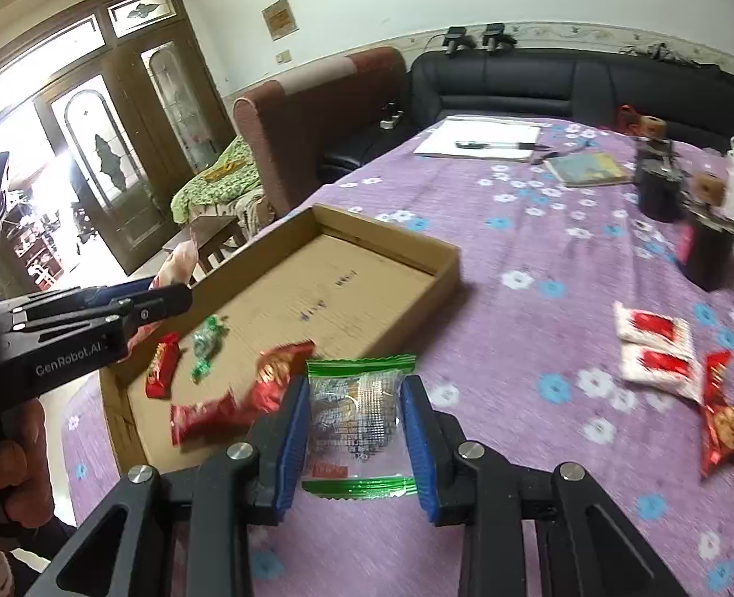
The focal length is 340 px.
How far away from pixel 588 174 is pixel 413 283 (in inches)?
11.63

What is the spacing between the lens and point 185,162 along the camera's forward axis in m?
2.693

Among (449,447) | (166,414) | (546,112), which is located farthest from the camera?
(546,112)

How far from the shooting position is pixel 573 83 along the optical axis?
37.21 inches

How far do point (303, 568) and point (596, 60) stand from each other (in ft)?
5.300

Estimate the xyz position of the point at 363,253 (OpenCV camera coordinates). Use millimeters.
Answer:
(-4, -46, 346)

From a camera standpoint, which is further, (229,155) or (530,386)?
(229,155)

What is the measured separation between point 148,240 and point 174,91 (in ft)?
4.757

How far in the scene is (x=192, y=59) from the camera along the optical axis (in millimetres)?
2321

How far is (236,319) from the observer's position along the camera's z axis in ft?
1.047

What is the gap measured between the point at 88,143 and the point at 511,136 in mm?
3119

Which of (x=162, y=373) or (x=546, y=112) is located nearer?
(x=162, y=373)

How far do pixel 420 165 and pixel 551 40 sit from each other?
1330 millimetres

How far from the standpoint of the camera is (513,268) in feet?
0.910

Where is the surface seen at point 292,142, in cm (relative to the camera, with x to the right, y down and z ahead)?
(-30.6, -64.9, 128.5)

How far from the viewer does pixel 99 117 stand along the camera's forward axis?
6.206 ft

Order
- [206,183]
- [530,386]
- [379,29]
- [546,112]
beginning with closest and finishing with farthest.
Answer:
[530,386] → [546,112] → [379,29] → [206,183]

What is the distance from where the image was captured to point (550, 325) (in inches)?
8.85

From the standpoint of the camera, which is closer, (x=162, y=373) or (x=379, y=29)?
(x=162, y=373)

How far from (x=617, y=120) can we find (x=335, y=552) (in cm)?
130.8

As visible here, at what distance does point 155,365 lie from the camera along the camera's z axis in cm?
27.1

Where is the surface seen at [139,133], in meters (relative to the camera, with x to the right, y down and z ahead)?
(-2.001, -1.461, 2.246)

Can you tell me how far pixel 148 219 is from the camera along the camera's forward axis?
2.586 m
